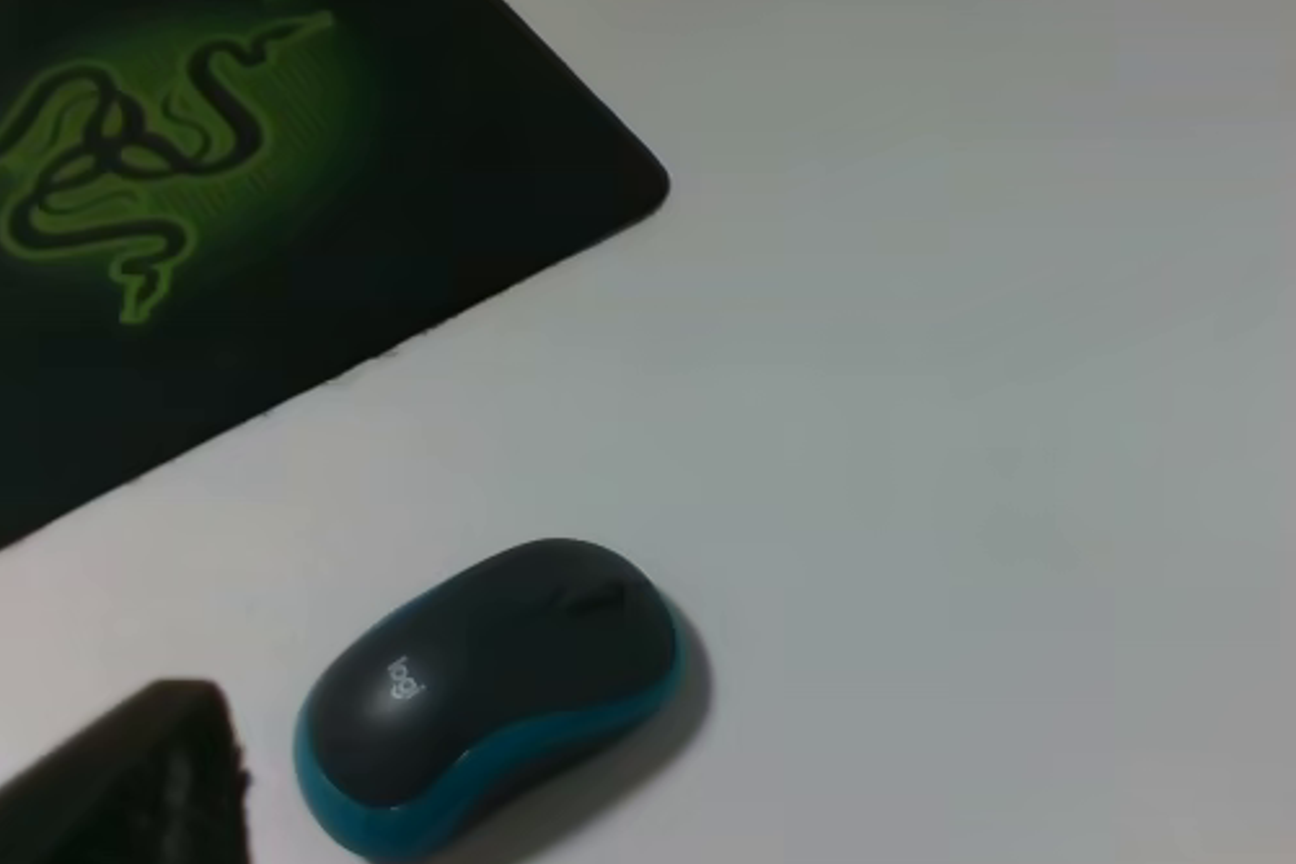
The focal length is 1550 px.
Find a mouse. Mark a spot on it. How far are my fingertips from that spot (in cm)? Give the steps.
Where the fingertips would meet: at (840, 790), depth ≈ 12.0 cm
Mouse: at (497, 697), depth ≈ 37.1 cm
Forward = object depth − fingertip depth = 37.1 − 12.0 = 25.1 cm
Right of the fingertips ≈ -7.1 cm
Down from the fingertips ≈ 4.2 cm
Straight-line distance = √(forward² + right² + down²) = √(25.1² + (-7.1)² + 4.2²) = 26.4 cm
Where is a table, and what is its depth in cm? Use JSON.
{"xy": [1118, 146], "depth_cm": 51.8}
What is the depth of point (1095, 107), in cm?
53.1
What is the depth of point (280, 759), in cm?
40.5
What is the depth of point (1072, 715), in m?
0.394
